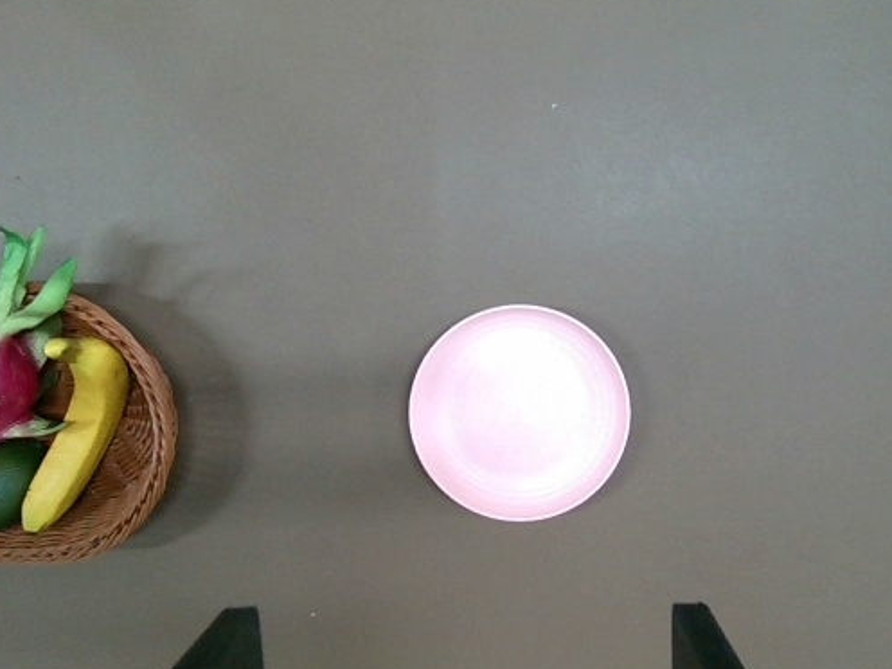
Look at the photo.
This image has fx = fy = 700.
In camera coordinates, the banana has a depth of 597mm.
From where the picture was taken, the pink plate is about 631mm away.
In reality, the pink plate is 196mm wide.
